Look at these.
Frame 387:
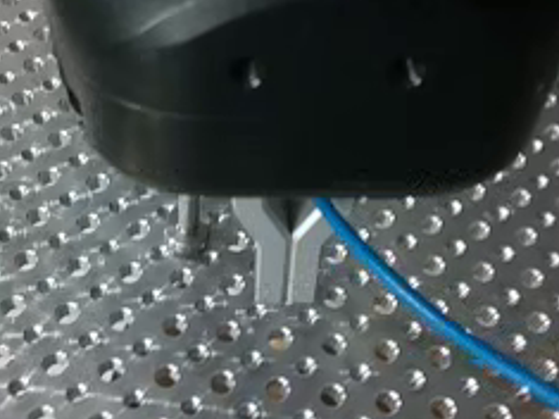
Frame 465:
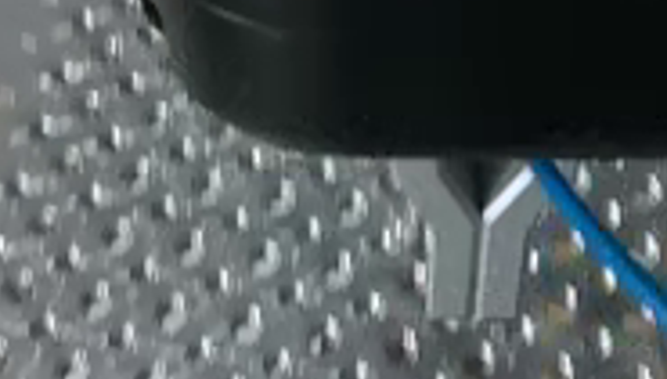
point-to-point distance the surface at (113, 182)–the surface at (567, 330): 130 mm
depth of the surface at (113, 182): 306 mm
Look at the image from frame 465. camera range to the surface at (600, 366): 274 mm
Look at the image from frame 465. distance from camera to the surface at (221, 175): 307 mm
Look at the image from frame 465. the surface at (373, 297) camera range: 285 mm
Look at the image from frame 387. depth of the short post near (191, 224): 277 mm
